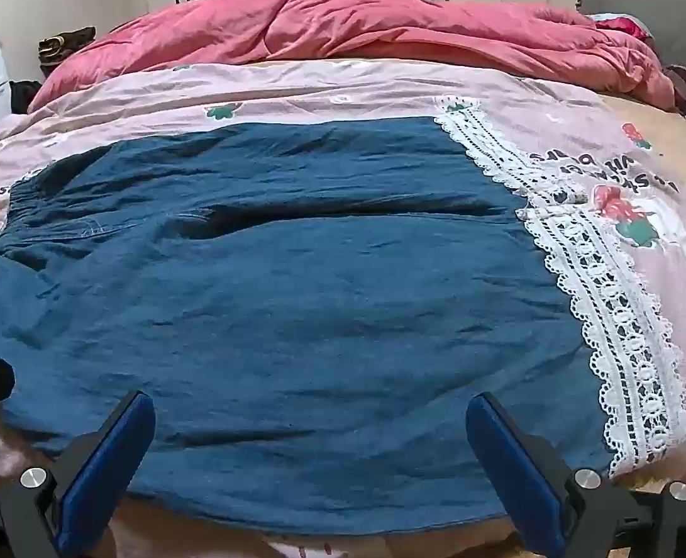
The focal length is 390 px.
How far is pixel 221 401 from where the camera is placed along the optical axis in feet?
0.533

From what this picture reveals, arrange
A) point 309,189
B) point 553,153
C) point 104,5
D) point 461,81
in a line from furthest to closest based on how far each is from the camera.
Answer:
point 104,5
point 461,81
point 553,153
point 309,189

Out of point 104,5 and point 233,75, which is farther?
point 104,5

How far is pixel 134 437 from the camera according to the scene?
87 mm

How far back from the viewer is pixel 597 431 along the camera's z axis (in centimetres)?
15.3

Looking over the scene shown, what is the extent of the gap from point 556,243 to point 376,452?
19.4cm

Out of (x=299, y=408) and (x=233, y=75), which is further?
(x=233, y=75)

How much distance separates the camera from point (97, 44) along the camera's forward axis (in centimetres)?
75.4

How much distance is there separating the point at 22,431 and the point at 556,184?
17.14 inches

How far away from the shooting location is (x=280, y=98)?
483mm

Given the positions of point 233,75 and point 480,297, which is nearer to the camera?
point 480,297

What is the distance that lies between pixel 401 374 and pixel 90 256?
21.7 cm

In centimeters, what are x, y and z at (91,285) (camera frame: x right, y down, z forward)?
(-15.4, 0.3, 20.1)

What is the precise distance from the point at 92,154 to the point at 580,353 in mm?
448

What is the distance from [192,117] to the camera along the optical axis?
0.447 meters

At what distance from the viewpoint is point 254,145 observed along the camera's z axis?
353mm

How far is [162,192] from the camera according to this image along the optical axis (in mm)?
290

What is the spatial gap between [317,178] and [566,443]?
0.261 m

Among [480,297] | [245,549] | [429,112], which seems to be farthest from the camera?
[429,112]

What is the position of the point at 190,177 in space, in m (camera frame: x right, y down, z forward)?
(-0.131, -0.089, 0.307)

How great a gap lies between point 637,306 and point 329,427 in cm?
20.7

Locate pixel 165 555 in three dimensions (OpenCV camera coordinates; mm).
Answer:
(-81, 131, 133)

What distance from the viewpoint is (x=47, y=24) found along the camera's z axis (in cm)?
146.1
